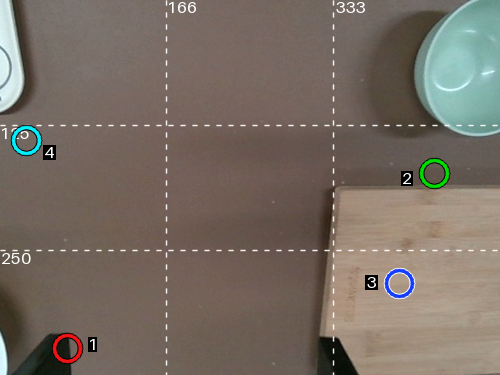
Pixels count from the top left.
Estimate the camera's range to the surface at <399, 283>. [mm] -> 472 millimeters
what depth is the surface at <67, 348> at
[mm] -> 147 millimeters
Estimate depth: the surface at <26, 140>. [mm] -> 390 millimeters
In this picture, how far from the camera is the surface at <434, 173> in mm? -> 456 millimeters
